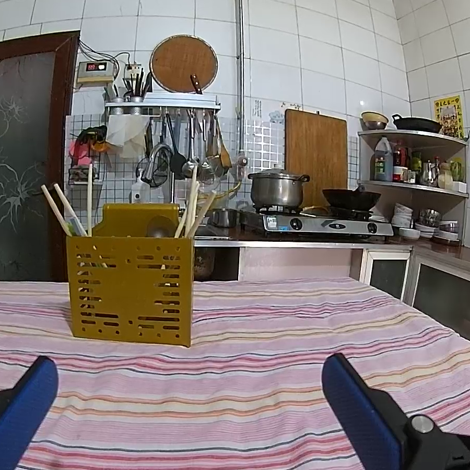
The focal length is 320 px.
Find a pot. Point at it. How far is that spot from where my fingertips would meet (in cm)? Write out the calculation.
Where the fingertips would meet: pixel (191, 349), depth ~ 12.9 cm
Pot: pixel (272, 186), depth ~ 135.9 cm
Ahead = object depth - fingertip depth = 135.9 - 12.9 = 123.0 cm
Right of the fingertips ~ 36.8 cm
Down from the fingertips ~ -36.5 cm
Straight-line distance = sqrt(ahead**2 + right**2 + down**2) = sqrt(123.0**2 + 36.8**2 + (-36.5)**2) = 133.5 cm
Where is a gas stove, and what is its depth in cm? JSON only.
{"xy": [263, 222], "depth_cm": 127.3}
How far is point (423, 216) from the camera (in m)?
1.640
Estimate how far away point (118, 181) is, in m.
1.640
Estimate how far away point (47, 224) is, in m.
1.676
